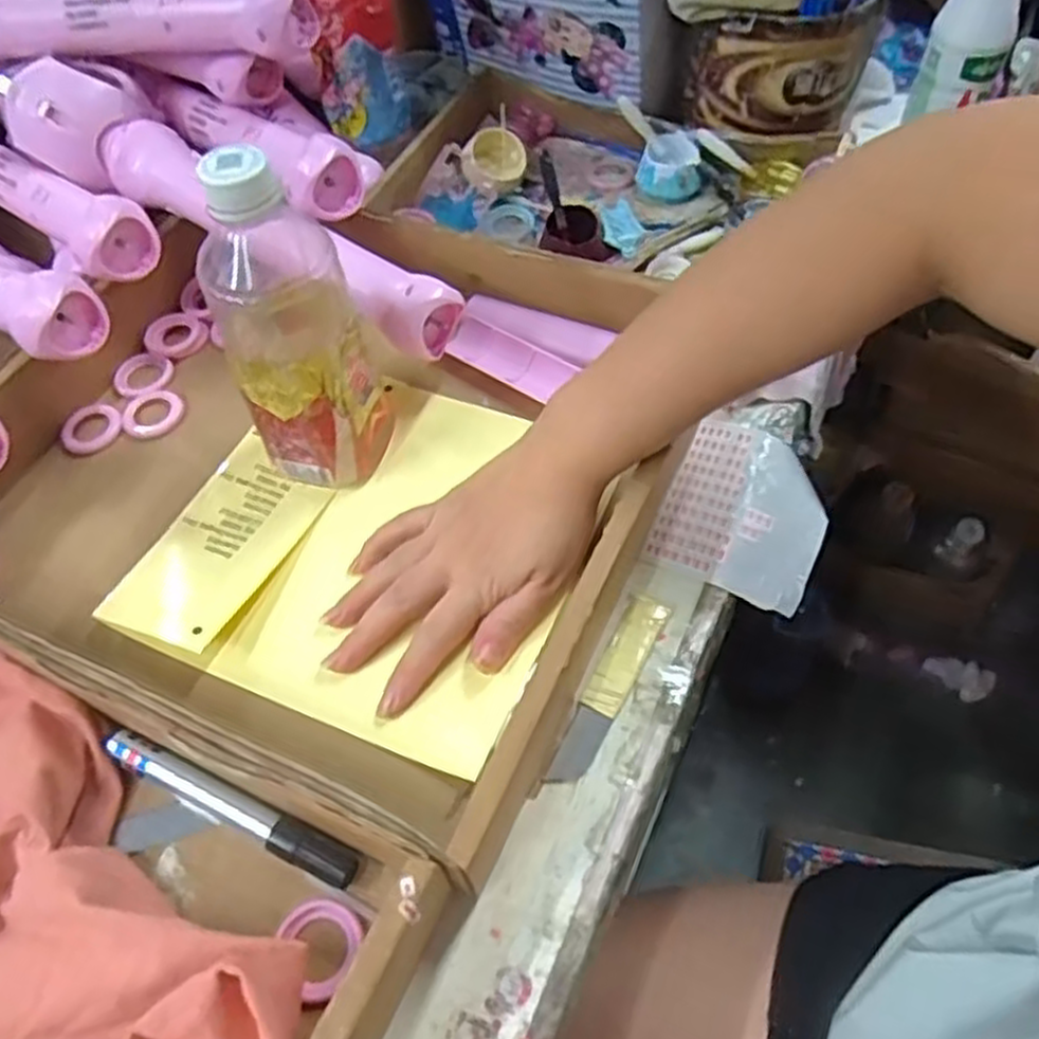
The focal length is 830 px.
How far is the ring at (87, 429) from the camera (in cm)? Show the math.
Edges: (62, 429), (122, 429)
Actual size parallel to the image plane ≈ 3.8 cm
Size in the image = 122 - 62 = 60 px
Distance from the camera = focal length × actual size / size in the image = 830 × 3.8 / 60 = 52.6 cm
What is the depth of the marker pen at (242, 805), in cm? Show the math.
Edges: (105, 740), (356, 875)
Actual size parallel to the image plane ≈ 12.7 cm
Size in the image = √((356 - 105)² + (875 - 740)²) = 285 px
Distance from the camera = focal length × actual size / size in the image = 830 × 12.7 / 285 = 37.0 cm
